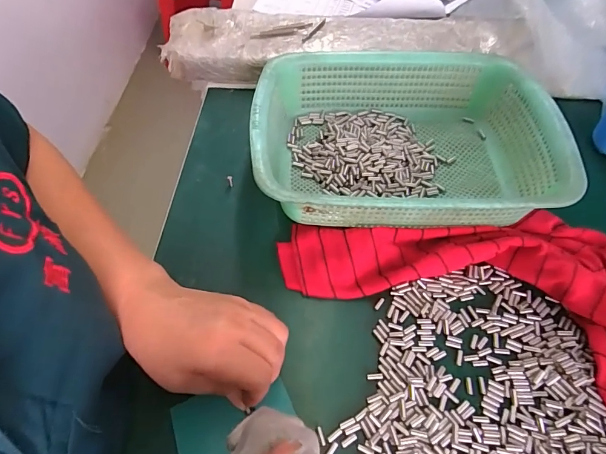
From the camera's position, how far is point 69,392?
0.20 m

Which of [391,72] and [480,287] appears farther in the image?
[391,72]

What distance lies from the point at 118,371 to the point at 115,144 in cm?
163.5

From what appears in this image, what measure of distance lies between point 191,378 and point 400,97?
388 mm

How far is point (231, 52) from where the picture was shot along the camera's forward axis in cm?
48.7

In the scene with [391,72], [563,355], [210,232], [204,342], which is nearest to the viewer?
[204,342]

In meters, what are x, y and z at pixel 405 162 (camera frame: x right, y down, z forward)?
(0.117, -0.073, 0.438)

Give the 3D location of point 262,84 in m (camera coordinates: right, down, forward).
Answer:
(-0.042, -0.148, 0.400)

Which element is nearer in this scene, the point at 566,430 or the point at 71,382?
the point at 71,382

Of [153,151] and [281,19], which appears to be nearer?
[281,19]

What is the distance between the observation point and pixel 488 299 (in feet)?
1.20

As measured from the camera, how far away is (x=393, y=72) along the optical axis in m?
0.45

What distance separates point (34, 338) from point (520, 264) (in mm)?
379

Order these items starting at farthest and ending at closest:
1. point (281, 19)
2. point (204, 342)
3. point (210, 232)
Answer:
1. point (281, 19)
2. point (210, 232)
3. point (204, 342)

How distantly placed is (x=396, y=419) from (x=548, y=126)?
313 mm

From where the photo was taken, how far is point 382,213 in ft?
1.16

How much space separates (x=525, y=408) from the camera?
0.31 meters

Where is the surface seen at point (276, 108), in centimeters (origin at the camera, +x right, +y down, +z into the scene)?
(-3.0, -13.6, 43.9)

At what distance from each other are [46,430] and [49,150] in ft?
0.86

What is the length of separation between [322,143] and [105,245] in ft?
0.82

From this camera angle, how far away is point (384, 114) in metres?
0.47

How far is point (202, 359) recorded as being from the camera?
0.26 m

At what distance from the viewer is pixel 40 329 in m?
0.18
